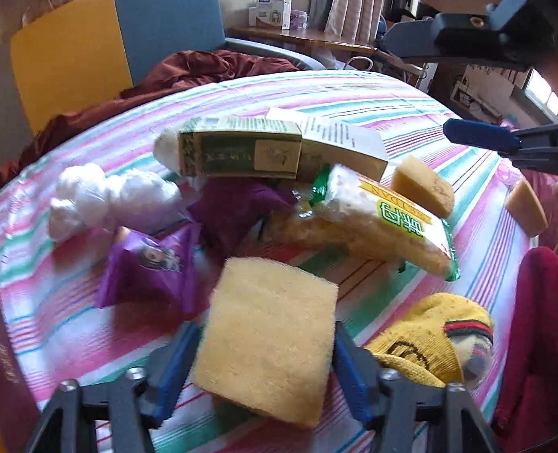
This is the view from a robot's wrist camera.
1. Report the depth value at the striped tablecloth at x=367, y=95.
39.9 cm
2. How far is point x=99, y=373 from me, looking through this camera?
9.3 cm
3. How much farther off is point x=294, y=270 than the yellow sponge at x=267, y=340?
2.3 cm
